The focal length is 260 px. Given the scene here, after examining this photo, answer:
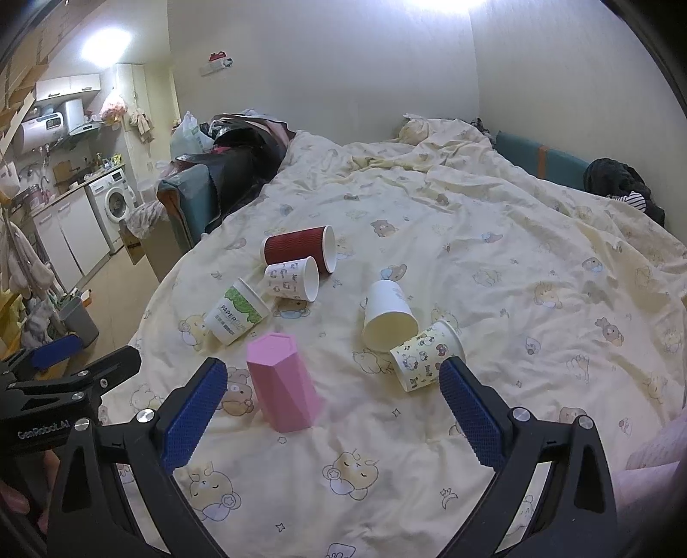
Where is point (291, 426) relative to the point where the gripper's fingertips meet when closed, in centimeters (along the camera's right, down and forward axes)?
(-4.4, 11.1, 11.9)

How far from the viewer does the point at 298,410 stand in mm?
243

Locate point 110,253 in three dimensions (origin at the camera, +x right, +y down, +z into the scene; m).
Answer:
(-2.340, -0.336, 2.038)

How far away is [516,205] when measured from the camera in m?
0.599

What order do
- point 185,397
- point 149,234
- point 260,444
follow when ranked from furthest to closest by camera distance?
point 149,234 > point 260,444 > point 185,397

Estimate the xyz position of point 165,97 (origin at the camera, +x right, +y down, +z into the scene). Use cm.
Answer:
(-222.1, -250.3, 229.8)

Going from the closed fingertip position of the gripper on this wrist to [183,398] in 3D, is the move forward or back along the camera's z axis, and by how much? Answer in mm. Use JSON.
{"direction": "back", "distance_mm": 51}

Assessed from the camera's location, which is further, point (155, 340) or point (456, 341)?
point (155, 340)

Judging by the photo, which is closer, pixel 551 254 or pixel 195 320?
pixel 195 320

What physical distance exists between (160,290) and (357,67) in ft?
5.517

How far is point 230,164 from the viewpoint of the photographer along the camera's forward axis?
0.793 metres

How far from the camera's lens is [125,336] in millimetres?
1100

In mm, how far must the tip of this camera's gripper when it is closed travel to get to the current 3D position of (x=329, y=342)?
226

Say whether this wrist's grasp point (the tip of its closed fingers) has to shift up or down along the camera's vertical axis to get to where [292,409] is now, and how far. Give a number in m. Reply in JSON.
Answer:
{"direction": "down", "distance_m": 0.086}

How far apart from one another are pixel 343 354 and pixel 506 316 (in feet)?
0.827

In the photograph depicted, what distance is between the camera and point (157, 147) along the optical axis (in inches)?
95.13

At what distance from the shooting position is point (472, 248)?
18.87 inches

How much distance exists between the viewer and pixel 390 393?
0.282 m

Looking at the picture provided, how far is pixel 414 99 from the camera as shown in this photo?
4.403 feet

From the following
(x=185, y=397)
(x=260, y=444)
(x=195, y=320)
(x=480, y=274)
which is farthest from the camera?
(x=480, y=274)

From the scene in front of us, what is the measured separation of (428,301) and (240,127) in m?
1.213

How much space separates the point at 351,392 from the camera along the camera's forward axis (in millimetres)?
289

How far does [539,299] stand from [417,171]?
868mm

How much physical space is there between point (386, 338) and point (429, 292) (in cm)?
12.8

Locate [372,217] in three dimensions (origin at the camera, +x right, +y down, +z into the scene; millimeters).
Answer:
(99, -168, 633)

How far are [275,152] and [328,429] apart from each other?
1.221m
